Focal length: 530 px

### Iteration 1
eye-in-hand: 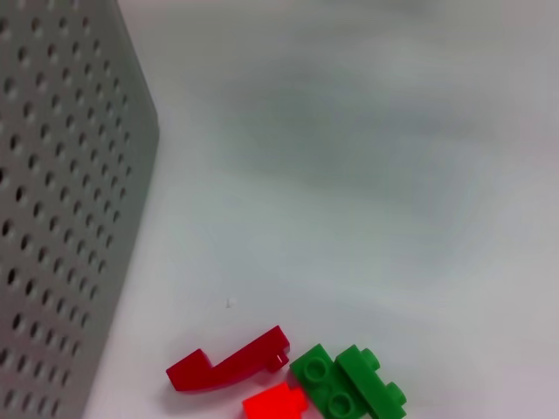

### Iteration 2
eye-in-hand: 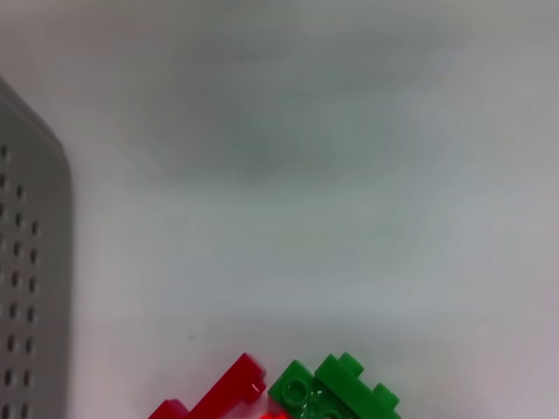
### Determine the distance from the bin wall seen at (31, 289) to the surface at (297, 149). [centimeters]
They're about 11.7 centimeters apart.

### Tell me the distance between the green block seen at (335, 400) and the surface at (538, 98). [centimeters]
About 14.8 centimeters.

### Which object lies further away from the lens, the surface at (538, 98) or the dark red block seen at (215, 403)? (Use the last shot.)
Farther: the surface at (538, 98)

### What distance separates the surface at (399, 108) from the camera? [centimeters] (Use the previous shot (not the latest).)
It's 26.8 centimeters away.

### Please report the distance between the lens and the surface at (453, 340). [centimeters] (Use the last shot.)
Approximately 19.9 centimeters.

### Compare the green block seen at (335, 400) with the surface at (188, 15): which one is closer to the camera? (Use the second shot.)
The green block seen at (335, 400) is nearer.

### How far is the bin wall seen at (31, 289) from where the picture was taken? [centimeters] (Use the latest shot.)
About 18.3 centimeters from the camera.

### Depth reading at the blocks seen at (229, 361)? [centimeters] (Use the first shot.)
Around 21.0 centimeters.

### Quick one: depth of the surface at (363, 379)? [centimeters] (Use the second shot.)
Close to 19.9 centimeters.

